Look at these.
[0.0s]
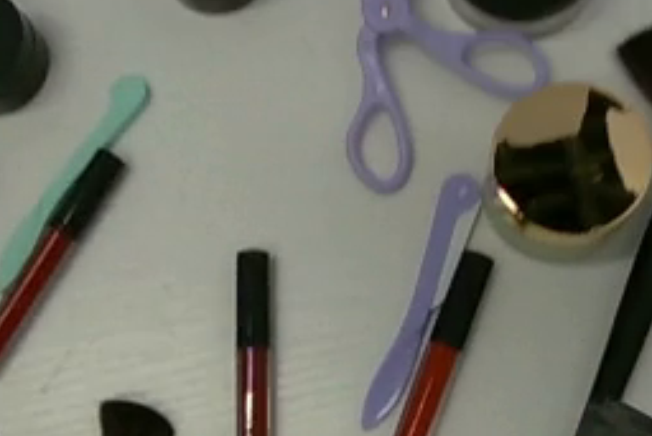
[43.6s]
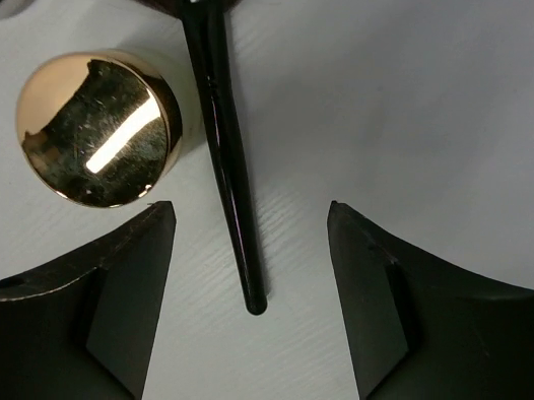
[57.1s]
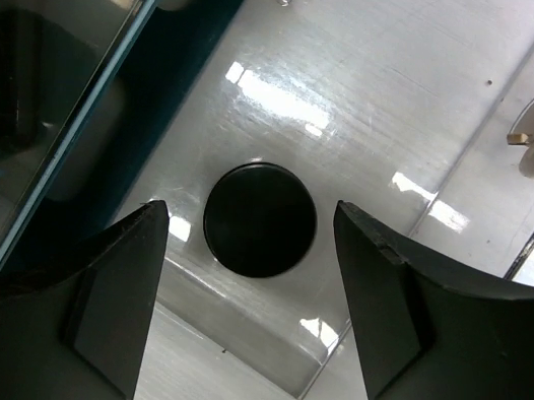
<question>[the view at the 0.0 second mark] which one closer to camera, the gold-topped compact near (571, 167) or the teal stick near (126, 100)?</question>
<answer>The gold-topped compact</answer>
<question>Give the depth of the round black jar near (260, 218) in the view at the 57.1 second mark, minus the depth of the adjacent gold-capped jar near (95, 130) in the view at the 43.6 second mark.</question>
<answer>5.2 centimeters</answer>
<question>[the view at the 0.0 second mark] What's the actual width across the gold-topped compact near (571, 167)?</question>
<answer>~5.2 centimeters</answer>
